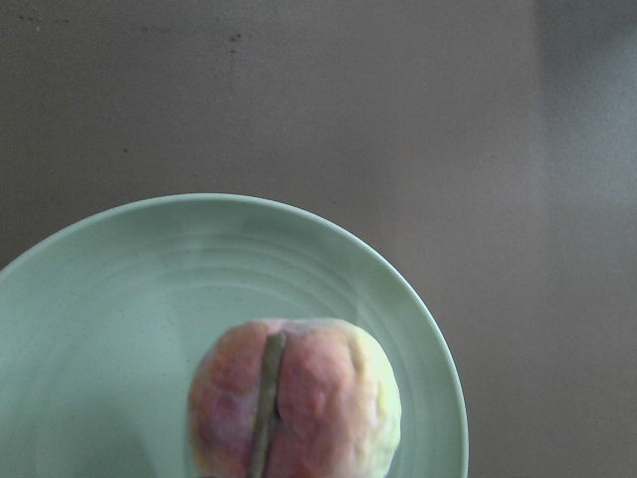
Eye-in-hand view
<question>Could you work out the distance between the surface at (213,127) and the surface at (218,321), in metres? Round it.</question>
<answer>0.09 m</answer>
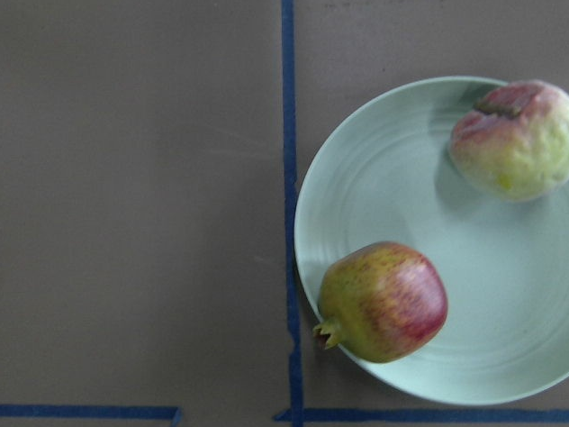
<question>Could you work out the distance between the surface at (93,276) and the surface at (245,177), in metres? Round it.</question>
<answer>0.15 m</answer>
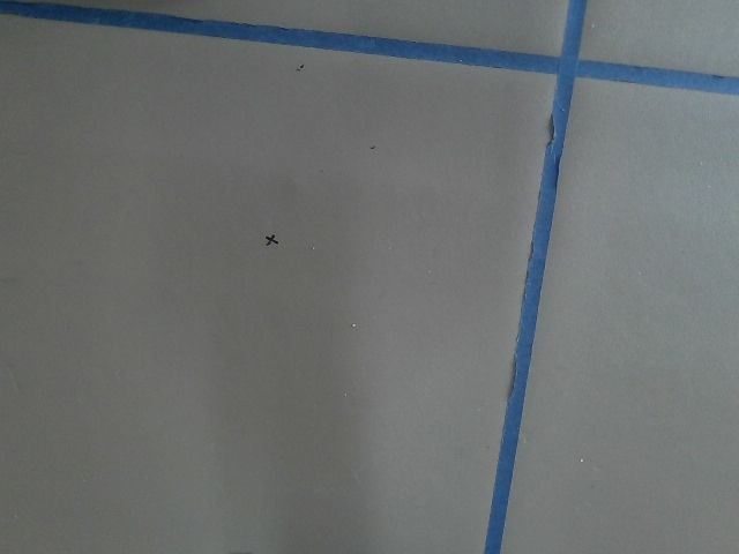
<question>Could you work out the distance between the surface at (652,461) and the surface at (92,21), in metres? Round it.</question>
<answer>0.45 m</answer>
